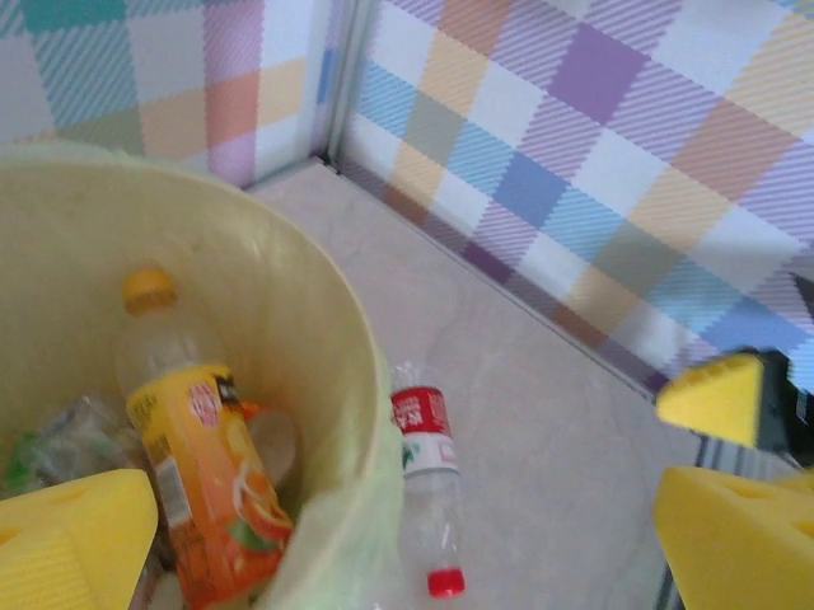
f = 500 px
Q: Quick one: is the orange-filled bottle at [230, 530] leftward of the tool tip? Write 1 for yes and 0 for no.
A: 1
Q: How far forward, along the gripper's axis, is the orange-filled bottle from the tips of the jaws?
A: 0.113 m
